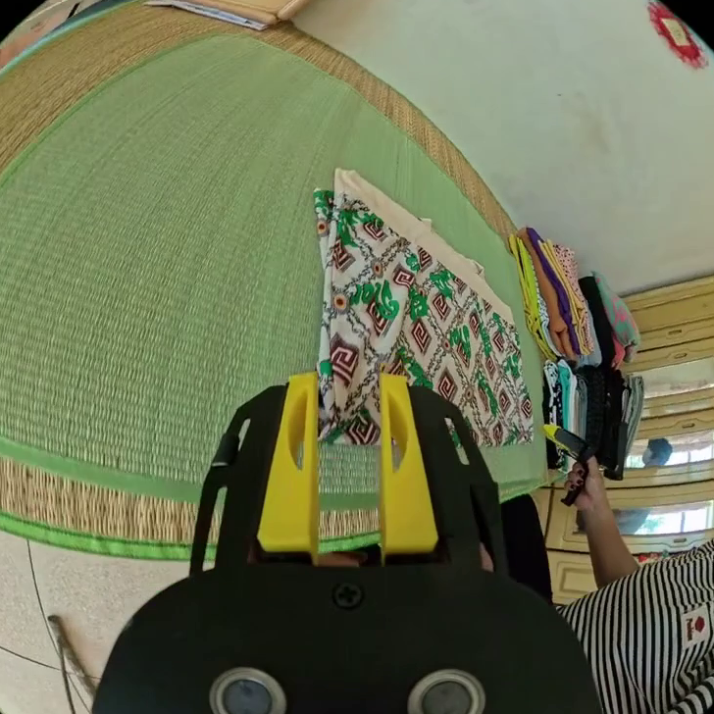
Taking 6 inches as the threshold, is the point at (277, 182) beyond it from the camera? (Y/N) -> Y.
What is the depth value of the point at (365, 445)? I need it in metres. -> About 0.290 metres.
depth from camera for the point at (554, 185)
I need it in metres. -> About 0.938 metres.
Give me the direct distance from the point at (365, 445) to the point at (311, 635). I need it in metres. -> About 0.260 metres.
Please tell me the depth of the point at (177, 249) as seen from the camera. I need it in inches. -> About 8.4 inches.
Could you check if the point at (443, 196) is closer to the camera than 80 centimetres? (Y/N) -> Y.
